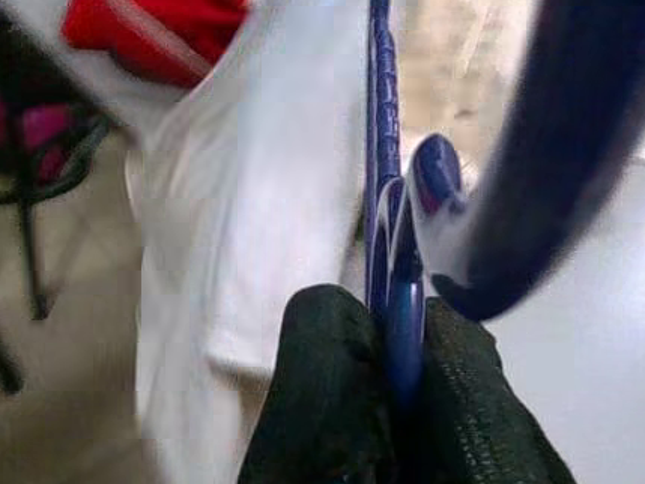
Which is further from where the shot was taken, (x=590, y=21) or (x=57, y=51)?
(x=57, y=51)

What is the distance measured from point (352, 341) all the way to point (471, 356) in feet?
0.05

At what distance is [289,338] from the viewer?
2.95 inches

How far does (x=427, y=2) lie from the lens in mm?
513

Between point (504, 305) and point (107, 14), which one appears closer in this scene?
point (504, 305)

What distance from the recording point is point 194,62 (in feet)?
1.58

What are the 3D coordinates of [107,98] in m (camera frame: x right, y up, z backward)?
(-0.165, 0.110, -0.473)

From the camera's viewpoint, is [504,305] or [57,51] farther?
[57,51]

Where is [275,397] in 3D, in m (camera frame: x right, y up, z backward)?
(-0.005, -0.018, -0.068)

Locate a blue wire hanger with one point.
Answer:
[379, 136]

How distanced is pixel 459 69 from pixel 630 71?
461 millimetres

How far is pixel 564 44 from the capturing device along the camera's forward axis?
0.05 meters

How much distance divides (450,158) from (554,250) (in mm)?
20

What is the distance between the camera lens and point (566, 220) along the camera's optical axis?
0.180 ft

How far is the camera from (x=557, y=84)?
4.9 cm

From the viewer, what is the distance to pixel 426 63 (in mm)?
488

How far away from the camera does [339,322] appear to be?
0.07 m
